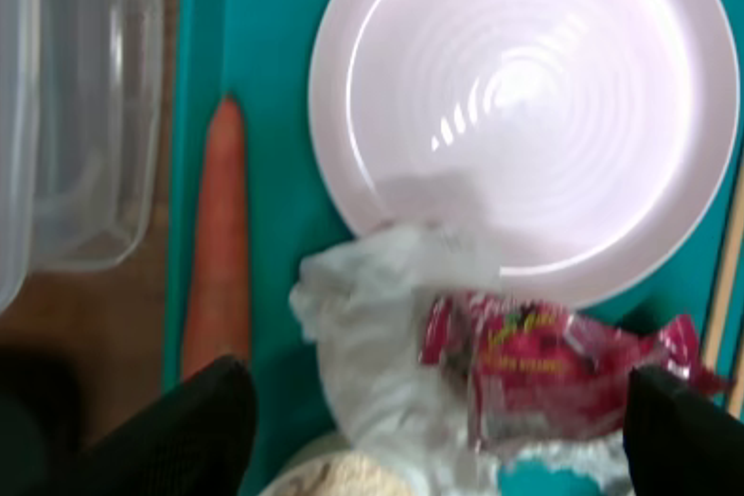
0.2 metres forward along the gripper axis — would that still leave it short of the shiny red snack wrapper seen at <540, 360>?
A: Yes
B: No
B
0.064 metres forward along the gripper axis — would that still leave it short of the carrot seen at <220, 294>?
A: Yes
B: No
A
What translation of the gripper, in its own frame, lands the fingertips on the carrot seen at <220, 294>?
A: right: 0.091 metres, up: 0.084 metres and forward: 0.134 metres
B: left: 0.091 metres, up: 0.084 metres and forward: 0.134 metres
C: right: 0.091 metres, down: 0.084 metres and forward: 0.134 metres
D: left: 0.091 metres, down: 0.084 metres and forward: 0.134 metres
D
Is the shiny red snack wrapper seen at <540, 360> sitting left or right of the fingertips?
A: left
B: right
B
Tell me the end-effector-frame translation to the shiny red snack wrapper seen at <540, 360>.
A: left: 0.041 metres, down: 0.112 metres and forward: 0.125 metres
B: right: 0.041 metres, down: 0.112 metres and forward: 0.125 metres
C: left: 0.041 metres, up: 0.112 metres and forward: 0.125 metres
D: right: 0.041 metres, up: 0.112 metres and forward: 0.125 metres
B
